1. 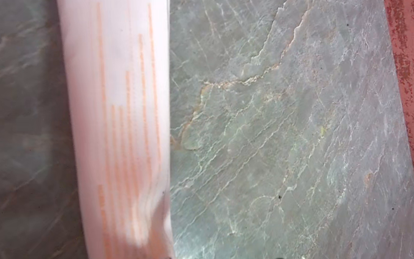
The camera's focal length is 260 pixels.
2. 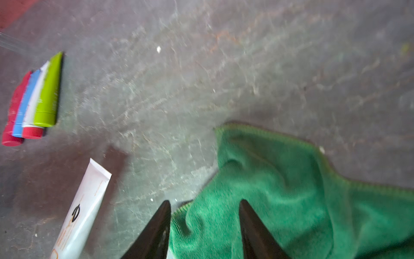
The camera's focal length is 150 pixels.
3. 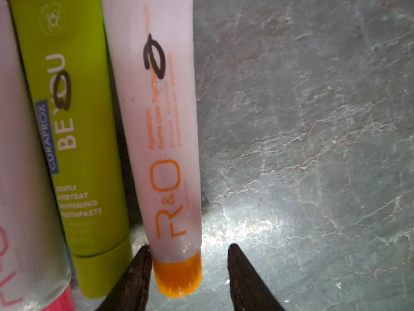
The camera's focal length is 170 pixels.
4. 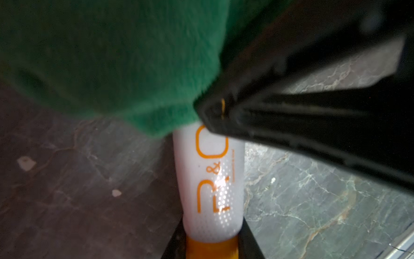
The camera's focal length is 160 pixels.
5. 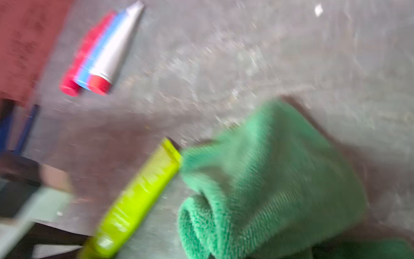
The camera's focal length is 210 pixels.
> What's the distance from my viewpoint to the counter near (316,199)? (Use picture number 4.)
about 112 millimeters
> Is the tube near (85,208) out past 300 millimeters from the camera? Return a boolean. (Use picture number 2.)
false
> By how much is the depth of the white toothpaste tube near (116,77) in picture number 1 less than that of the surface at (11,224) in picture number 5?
48 millimeters
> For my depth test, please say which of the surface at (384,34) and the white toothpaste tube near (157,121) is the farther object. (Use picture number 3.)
the surface at (384,34)
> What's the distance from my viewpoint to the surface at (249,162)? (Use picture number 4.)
about 100 millimeters
